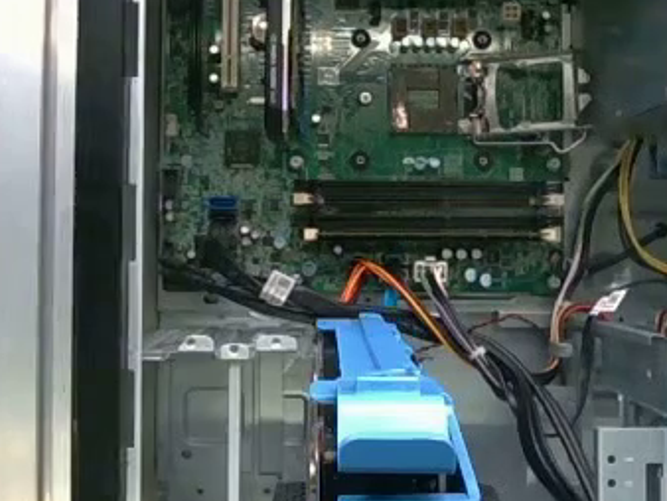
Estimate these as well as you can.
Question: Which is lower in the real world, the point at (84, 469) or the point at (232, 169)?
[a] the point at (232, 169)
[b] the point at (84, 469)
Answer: a

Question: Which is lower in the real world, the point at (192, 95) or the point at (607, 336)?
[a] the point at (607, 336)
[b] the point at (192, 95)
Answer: b

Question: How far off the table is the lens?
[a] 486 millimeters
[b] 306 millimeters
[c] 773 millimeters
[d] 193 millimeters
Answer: a

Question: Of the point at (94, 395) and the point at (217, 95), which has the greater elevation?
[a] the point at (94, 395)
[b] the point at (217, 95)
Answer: a

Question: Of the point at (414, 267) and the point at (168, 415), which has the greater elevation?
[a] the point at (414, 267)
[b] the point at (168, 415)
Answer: a

